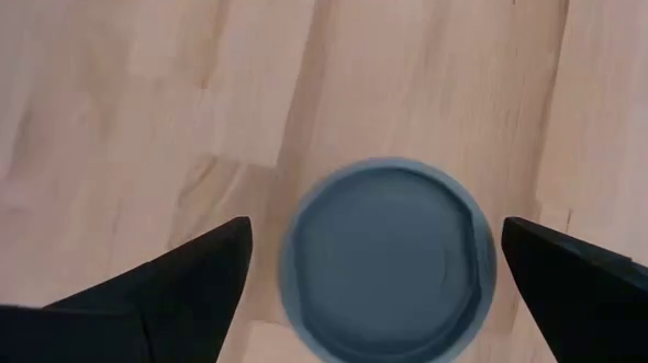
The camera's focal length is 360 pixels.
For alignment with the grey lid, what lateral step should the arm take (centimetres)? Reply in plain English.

It comes to 0.1 cm to the right.

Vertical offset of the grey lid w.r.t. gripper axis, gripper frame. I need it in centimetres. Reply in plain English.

Target offset 1.6 cm down.

